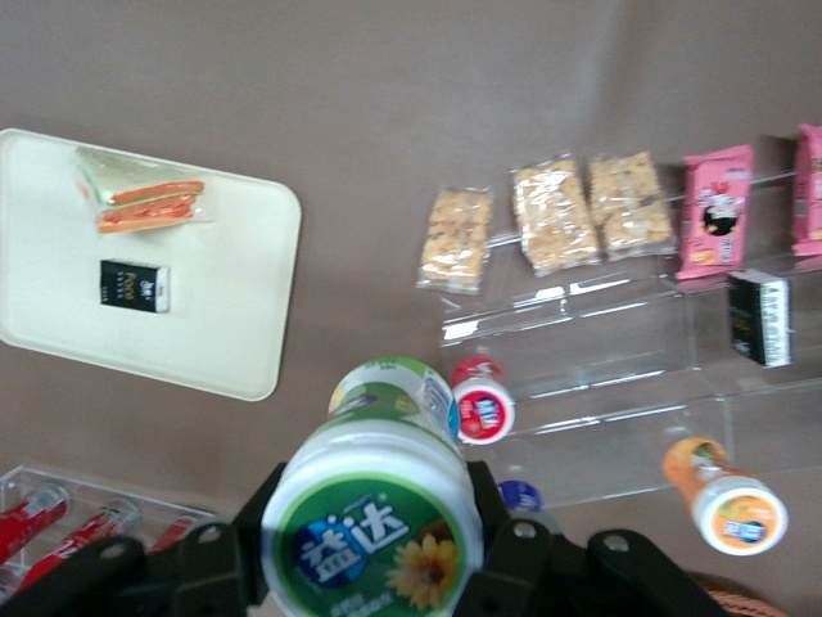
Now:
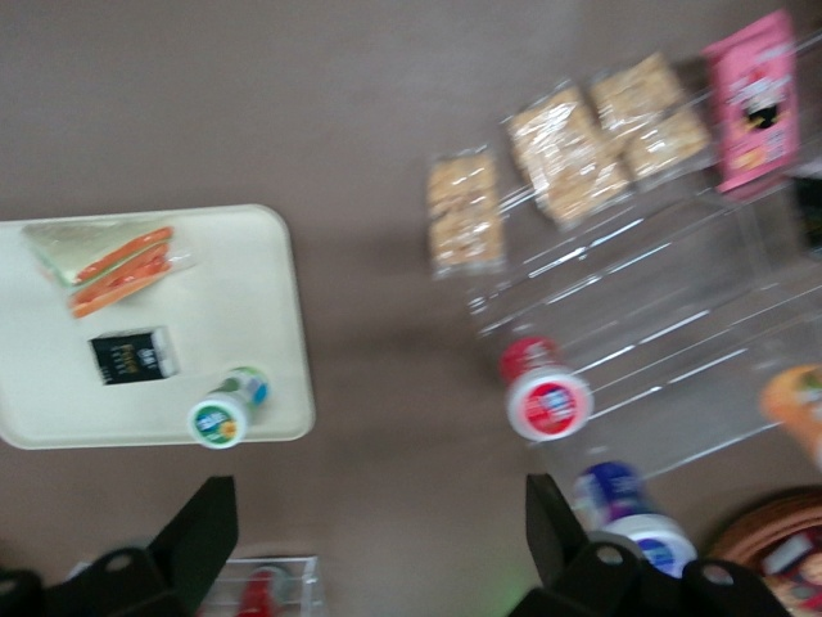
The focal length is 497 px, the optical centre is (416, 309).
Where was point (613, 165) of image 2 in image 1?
[590, 231]
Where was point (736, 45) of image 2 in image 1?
[707, 161]
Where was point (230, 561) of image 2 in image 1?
[159, 501]
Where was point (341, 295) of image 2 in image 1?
[332, 281]
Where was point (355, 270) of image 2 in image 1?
[350, 263]
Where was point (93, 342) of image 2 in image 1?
[102, 263]
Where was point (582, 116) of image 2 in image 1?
[573, 185]
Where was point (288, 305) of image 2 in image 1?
[283, 278]
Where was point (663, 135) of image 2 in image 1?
[636, 218]
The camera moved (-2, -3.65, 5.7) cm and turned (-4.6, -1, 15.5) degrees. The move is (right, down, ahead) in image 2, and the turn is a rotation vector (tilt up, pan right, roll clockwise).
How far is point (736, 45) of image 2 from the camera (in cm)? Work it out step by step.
Same point in image 1: (707, 161)
Lens distortion: small
With the camera's turn undone = (707, 161) rotated by (4.6, 1, -15.5) degrees = (671, 37)
Parallax in x = 671 − 736 = -65 px
Pixels from centre = 671 − 416 = 255 px
Depth = (focal length × move right − pixels from centre × move ahead) / parallax = (497 × (-2) − 255 × 5.7) / (-65) = (-994 − 1453.5) / (-65) = -2447.5 / (-65) = 37.7 cm
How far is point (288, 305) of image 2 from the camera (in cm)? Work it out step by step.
Same point in image 1: (283, 278)
Lens distortion: small
With the camera's turn undone = (283, 278) rotated by (4.6, 1, -15.5) degrees = (283, 274)
Parallax in y = 274 − 305 = -31 px
Pixels from centre = 274 − 309 = -35 px
Depth = (focal length × move down − pixels from centre × move ahead) / parallax = (497 × (-3.65) − (-35) × 5.7) / (-31) = (-1814.05 − (-199.5)) / (-31) = -1614.55 / (-31) = 52.1 cm
